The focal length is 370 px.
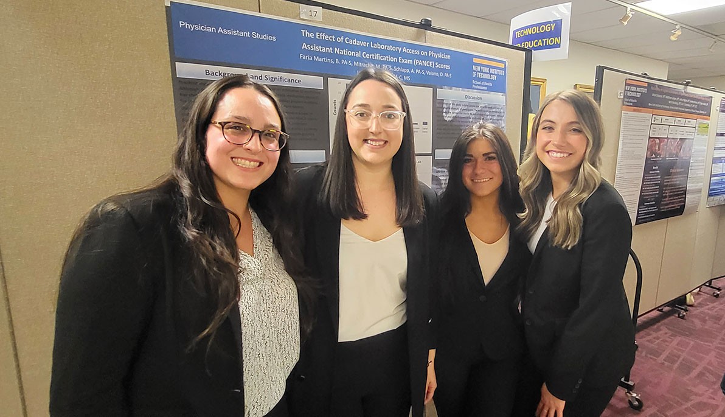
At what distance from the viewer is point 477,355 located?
1438 mm

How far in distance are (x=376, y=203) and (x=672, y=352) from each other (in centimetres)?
334

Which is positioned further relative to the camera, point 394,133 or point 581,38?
point 581,38

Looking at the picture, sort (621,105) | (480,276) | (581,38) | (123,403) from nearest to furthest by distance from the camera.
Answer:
(123,403) < (480,276) < (621,105) < (581,38)

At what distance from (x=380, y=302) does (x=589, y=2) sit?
4.53 m

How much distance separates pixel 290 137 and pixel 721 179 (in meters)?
4.55

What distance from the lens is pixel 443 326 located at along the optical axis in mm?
1479

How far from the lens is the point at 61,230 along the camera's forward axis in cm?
107

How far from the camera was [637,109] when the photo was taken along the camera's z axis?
2.66 m

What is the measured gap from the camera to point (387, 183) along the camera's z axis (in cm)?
128

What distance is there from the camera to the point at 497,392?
1.46 m

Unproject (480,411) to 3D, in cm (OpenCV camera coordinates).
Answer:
(48, 82, 148)

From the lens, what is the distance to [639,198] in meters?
2.89

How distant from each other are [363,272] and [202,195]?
56 cm

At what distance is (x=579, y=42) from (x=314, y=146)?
6.12 metres

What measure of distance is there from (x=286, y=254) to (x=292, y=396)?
494mm

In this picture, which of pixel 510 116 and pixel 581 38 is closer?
pixel 510 116

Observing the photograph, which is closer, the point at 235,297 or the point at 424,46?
the point at 235,297

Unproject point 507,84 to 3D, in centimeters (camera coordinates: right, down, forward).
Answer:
(80, -68, 202)

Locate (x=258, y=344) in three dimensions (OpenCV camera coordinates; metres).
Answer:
(-0.27, 0.35, 0.95)

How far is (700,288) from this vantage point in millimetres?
4352

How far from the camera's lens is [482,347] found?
4.71 feet

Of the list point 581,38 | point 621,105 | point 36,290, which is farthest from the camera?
point 581,38
